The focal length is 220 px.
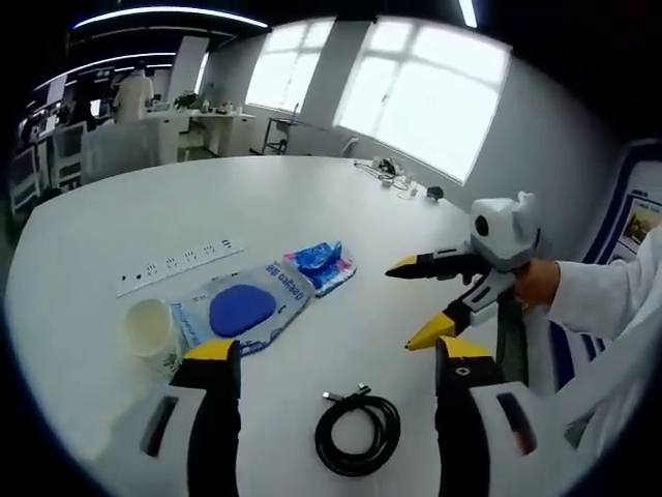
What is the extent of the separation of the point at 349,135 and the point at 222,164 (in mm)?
2020

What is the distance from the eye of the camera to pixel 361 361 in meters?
0.293

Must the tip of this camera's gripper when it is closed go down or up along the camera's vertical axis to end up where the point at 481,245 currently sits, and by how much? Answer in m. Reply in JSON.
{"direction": "up", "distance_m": 0.052}

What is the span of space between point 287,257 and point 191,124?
6000mm

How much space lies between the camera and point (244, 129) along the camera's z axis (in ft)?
8.807

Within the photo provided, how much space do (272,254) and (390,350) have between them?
0.288m

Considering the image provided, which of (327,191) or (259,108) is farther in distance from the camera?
(259,108)

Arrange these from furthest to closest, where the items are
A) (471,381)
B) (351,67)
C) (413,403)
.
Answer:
(351,67) → (413,403) → (471,381)

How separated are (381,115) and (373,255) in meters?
2.215

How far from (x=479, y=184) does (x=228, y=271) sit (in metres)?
2.168

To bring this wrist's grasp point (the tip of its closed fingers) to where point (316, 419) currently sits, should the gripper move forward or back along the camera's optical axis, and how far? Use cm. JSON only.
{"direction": "forward", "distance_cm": 7.8}

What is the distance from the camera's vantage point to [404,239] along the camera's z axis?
68.8 cm

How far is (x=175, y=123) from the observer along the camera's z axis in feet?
5.919

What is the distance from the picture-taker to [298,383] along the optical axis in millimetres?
238

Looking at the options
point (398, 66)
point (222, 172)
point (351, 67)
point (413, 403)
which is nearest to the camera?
point (413, 403)

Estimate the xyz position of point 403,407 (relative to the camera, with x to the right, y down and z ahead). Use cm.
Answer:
(9.4, 23.0, 24.1)

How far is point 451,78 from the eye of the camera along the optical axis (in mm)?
1509

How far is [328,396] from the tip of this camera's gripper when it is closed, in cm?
17.4

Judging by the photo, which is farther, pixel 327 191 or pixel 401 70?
pixel 401 70

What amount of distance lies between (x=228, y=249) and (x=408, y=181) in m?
1.444

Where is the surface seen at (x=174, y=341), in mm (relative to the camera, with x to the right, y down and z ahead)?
(-176, 101, 168)

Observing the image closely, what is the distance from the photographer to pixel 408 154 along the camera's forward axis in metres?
2.078

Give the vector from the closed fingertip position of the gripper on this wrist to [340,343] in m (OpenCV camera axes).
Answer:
(0.006, 0.097, 0.188)

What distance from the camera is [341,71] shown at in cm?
212.9

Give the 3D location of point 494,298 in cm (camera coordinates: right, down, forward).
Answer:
(15.1, 5.0, 16.6)

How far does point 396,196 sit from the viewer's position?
3.583 ft

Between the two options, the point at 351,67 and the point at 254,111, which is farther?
the point at 254,111
